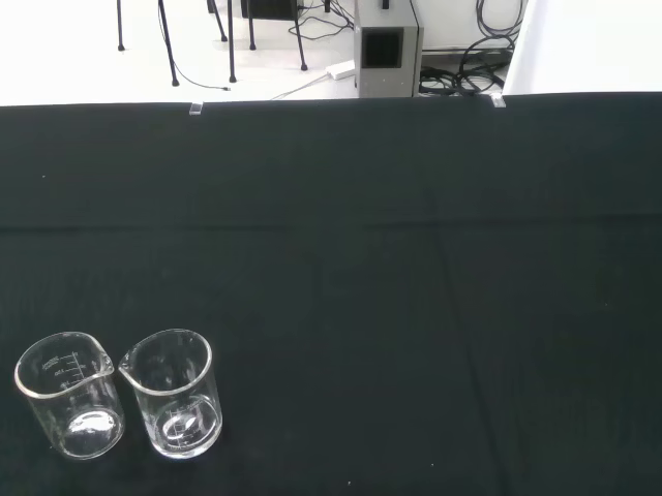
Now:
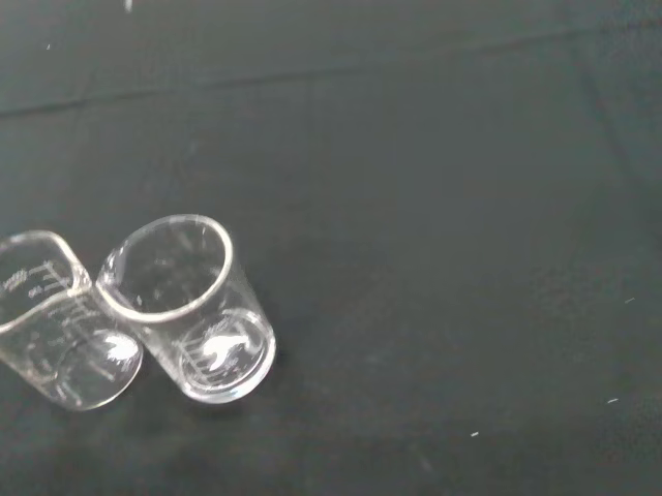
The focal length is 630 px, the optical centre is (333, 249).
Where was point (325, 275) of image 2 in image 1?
[259, 375]
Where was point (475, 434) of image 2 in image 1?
[350, 484]
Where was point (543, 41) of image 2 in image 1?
[416, 226]
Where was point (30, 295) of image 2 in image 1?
[55, 374]
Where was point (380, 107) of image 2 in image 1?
[304, 259]
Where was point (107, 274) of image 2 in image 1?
[124, 364]
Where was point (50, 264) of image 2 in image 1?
[75, 354]
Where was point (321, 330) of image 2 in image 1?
[254, 413]
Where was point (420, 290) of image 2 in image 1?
[323, 390]
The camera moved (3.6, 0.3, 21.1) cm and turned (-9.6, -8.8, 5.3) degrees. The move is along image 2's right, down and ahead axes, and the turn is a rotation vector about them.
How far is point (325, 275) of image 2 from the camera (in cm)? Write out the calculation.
Match in image 1: (259, 375)
Lens distortion: small
Without the rotation = (259, 375) rotated by (9.6, 8.8, -5.3) degrees = (364, 269)
Parallax in x = 364 - 325 = 39 px
Pixels from centre = 364 - 333 = 31 px
Depth = (focal length · move right - pixels from centre · move ahead) / parallax = (630 · 3.6 - 31 · 21.1) / 39 = (2268 - 654.1) / 39 = 1613.9 / 39 = 41.4 cm
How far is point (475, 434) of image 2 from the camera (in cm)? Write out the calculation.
Match in image 1: (350, 484)
Lens distortion: small
Without the rotation = (350, 484) rotated by (9.6, 8.8, -5.3) degrees = (461, 366)
Parallax in y = 366 - 434 = -68 px
Pixels from centre = 366 - 249 = 117 px
Depth = (focal length · move down - pixels from centre · move ahead) / parallax = (630 · 0.3 - 117 · 21.1) / (-68) = (189 - 2468.7) / (-68) = -2279.7 / (-68) = 33.5 cm
